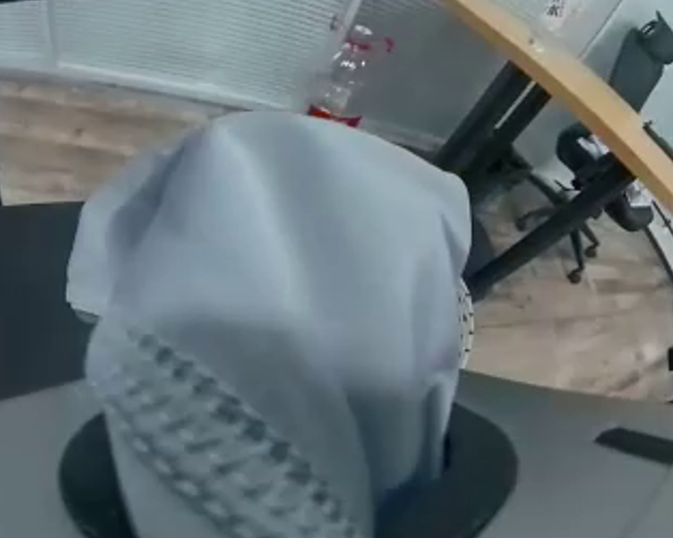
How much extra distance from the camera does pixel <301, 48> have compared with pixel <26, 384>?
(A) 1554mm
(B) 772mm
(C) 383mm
(B) 772mm

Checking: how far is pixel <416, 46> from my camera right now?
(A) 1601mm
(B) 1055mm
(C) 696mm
(B) 1055mm

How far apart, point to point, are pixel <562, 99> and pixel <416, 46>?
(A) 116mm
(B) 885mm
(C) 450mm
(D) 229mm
(B) 885mm

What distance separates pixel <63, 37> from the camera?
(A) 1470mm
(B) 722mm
(B) 722mm

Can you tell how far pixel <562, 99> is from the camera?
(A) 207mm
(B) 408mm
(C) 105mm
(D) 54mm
(B) 408mm

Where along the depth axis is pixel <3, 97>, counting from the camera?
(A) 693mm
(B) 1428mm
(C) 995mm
(A) 693mm

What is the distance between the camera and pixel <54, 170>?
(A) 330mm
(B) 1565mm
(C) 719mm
(C) 719mm

